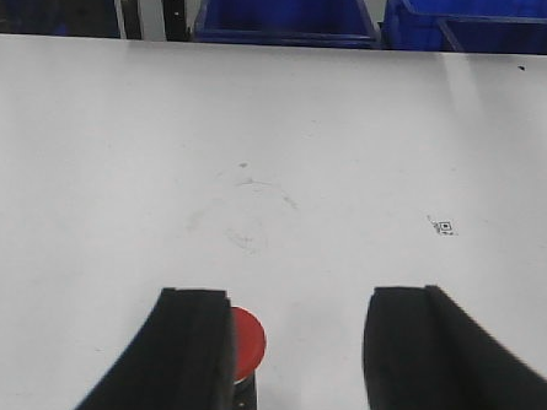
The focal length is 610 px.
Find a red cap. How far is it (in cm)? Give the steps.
Location: (250, 335)
Endpoints: (248, 313), (251, 374)
Size in the image = sqrt((251 - 248)**2 + (374 - 313)**2) = 61 px
Actual size ~ 2.9 cm
Depth = focal length * actual size / size in the image = 610 * 2.9 / 61 = 29.0 cm
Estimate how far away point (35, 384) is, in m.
0.339
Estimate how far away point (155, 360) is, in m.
0.089
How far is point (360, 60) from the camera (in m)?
0.597
